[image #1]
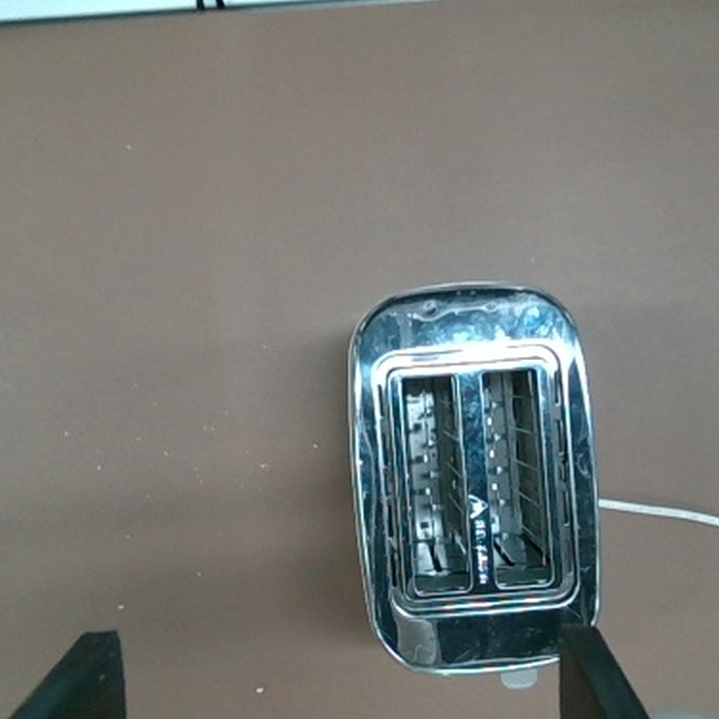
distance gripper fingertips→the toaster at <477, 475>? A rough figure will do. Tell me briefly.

Right now, the toaster at <477, 475> is 31 cm from the gripper tips.

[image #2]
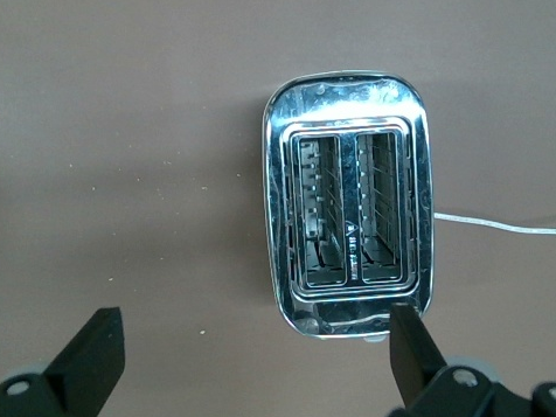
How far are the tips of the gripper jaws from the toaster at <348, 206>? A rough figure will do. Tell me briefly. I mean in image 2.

Measured from the fingertips, the toaster at <348, 206> is 26 cm away.

